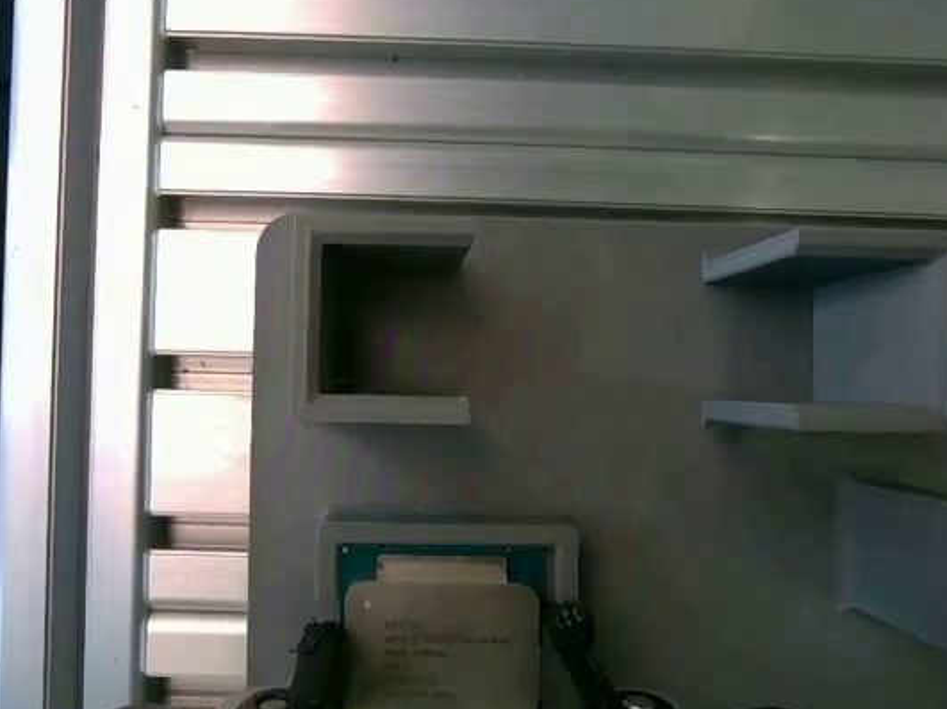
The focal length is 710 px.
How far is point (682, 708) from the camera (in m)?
0.169
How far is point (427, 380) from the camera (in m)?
0.169
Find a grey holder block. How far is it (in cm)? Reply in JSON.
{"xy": [889, 300], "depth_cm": 14.4}
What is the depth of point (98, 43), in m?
0.176
